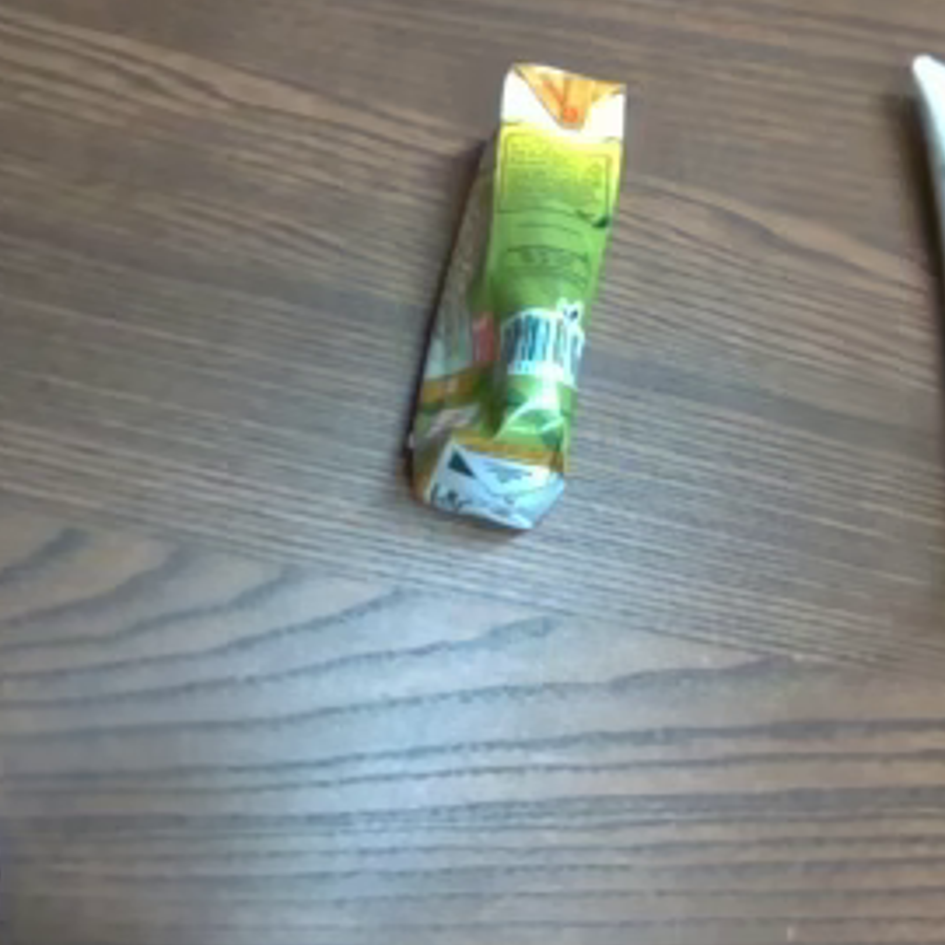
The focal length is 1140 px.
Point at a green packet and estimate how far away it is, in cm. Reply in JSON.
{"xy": [498, 397], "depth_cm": 30.8}
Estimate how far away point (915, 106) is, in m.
0.455
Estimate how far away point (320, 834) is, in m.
0.317
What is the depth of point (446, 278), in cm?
37.6
